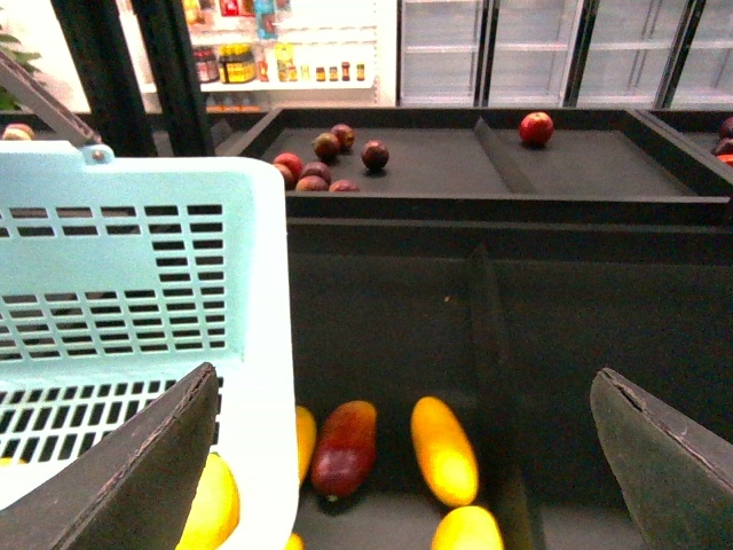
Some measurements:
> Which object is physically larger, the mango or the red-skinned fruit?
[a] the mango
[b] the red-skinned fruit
[a] the mango
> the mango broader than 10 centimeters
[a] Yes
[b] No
[b] No
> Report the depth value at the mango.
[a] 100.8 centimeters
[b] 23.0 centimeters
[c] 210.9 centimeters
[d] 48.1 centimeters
[d] 48.1 centimeters
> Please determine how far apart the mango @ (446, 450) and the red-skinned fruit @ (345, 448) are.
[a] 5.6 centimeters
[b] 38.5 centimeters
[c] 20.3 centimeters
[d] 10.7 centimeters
[d] 10.7 centimeters
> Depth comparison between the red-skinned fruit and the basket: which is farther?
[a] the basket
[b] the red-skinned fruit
[b] the red-skinned fruit
